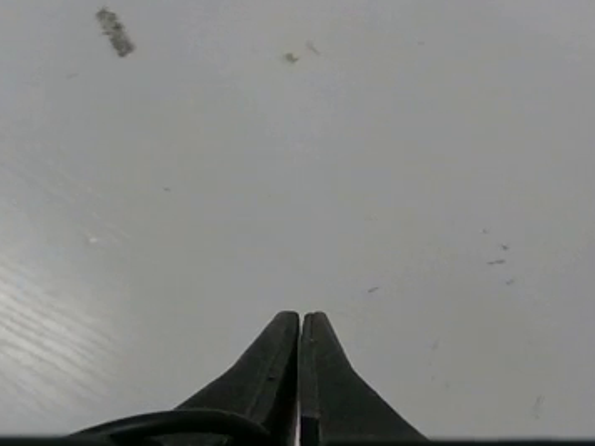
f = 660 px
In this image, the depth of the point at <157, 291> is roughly 0.341 meters.
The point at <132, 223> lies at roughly 0.349 meters from the camera.
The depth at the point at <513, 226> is 0.403 meters.
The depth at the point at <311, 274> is 0.363 meters.
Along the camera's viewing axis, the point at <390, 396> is 0.353 meters out.
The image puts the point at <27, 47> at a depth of 0.363 meters.
